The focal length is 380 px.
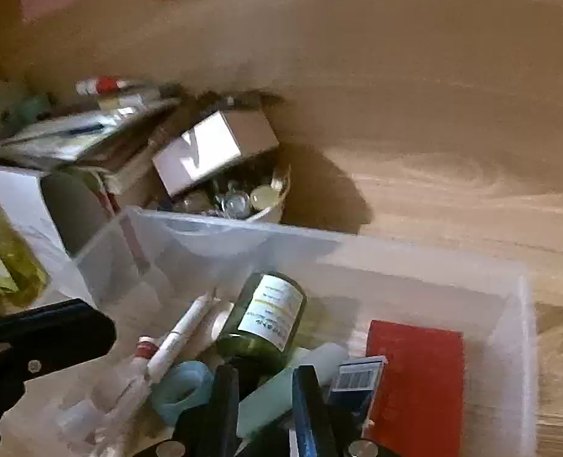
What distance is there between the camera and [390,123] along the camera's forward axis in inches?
10.72

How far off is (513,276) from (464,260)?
2.8 centimetres

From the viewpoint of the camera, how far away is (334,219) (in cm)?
33.9

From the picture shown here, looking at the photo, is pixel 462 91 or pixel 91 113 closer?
pixel 462 91

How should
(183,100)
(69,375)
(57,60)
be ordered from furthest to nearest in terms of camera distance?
(57,60) > (183,100) > (69,375)

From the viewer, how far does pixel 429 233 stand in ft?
1.022

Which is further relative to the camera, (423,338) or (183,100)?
(183,100)

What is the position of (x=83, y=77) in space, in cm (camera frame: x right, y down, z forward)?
(-20.2, -16.7, 33.7)

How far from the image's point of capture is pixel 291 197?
1.123 feet

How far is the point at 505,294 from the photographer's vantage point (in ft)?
0.563

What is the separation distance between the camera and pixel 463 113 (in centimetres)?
24.5

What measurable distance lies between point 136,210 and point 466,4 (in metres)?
0.267

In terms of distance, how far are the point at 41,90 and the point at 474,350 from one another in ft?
1.627

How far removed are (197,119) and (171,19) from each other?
10.8 centimetres

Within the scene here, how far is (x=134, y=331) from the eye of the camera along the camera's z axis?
0.254m

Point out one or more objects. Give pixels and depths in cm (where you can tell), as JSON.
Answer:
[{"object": "pale green tube", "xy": [287, 388]}, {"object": "teal tape roll", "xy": [182, 388], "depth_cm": 19.0}, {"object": "clear plastic bin", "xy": [449, 259]}, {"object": "green bottle", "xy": [265, 319], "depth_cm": 20.0}, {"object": "red card", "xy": [414, 388], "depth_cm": 16.7}, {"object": "white pen", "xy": [177, 341], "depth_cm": 21.5}]

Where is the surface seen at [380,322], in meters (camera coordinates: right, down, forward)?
(0.057, 0.052, 0.205)

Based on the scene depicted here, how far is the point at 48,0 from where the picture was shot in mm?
287
